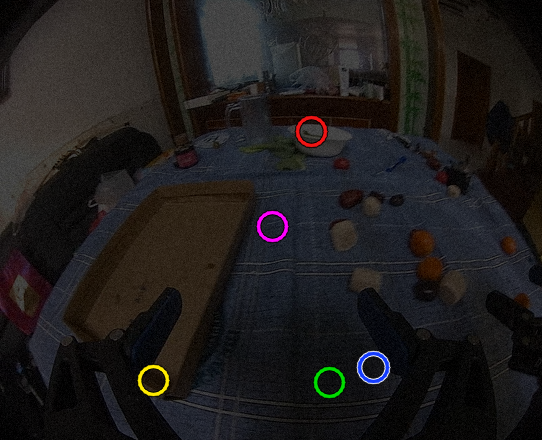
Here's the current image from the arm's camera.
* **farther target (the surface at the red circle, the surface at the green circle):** The surface at the red circle
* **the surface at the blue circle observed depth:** 137 millimeters
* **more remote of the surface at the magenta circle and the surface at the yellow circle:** The surface at the magenta circle
